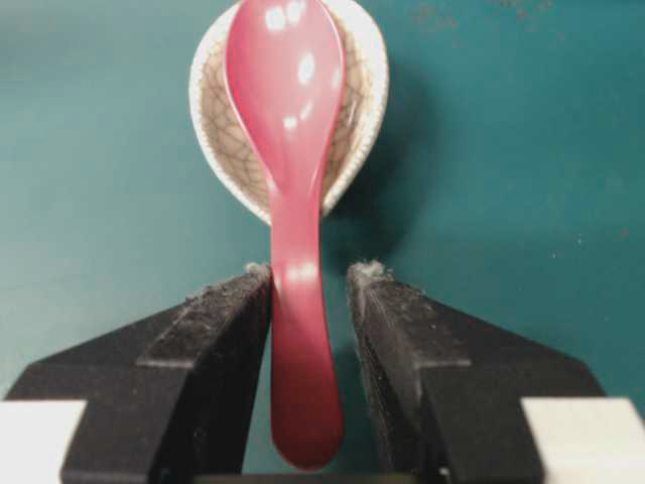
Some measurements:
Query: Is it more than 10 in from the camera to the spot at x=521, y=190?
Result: No
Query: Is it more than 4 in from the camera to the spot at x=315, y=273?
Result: Yes
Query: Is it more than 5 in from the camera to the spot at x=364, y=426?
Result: Yes
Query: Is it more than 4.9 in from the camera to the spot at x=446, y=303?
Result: Yes
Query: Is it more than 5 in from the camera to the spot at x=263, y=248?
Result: Yes
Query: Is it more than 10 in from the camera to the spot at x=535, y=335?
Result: No
